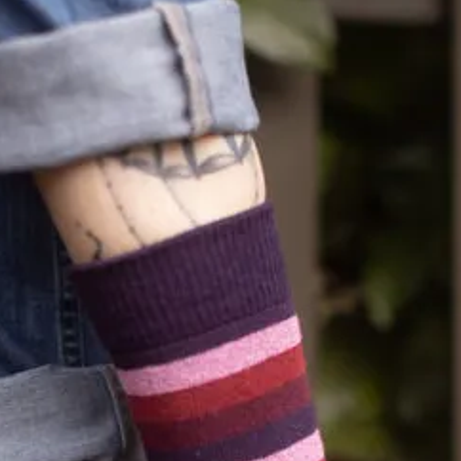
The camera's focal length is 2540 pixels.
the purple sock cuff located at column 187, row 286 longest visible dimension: 9.3 cm
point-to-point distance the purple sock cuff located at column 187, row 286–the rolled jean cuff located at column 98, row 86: 10.2 cm
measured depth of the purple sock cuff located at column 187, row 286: 117.1 cm
